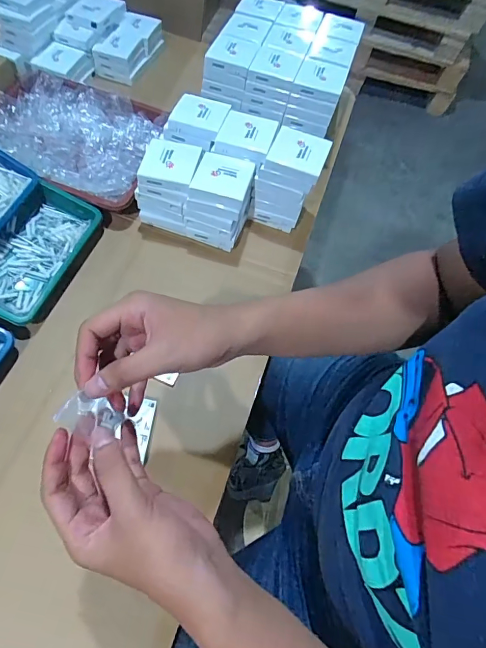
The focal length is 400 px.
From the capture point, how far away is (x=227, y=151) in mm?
612

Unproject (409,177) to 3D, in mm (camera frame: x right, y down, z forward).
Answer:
(784, -708, 1948)

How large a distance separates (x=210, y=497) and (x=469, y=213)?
422 mm

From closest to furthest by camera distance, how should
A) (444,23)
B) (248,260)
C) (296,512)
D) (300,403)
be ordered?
(296,512) → (300,403) → (248,260) → (444,23)

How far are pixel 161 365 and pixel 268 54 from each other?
26.57 inches

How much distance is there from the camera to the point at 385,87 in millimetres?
2063

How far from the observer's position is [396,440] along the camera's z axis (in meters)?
0.328

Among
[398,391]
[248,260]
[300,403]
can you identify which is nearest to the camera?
[398,391]

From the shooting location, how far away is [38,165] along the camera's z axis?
2.225 ft

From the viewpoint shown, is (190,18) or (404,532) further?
(190,18)

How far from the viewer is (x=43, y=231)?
620 mm

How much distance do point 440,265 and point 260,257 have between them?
12.62 inches

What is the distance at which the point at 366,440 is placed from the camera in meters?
0.365

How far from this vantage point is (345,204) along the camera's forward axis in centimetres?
181.5

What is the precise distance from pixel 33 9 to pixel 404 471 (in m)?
0.973

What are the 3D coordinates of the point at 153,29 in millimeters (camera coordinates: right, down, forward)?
(-193, -632, 788)

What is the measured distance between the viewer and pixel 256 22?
2.452ft

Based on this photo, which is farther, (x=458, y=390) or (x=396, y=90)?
(x=396, y=90)

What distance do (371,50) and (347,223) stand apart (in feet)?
2.987

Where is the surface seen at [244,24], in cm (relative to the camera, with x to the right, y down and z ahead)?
(0.2, -58.4, 73.2)

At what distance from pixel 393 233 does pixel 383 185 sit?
246 millimetres

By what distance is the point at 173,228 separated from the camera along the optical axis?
0.672m

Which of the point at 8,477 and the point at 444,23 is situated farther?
the point at 444,23
